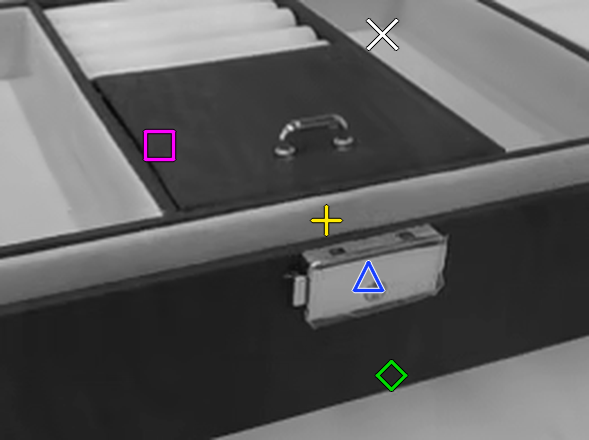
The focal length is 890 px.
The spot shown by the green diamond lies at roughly 0.225 meters from the camera.
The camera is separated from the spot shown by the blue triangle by 0.199 meters.
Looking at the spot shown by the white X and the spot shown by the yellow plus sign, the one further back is the spot shown by the white X.
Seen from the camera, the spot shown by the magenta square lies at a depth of 0.210 meters.
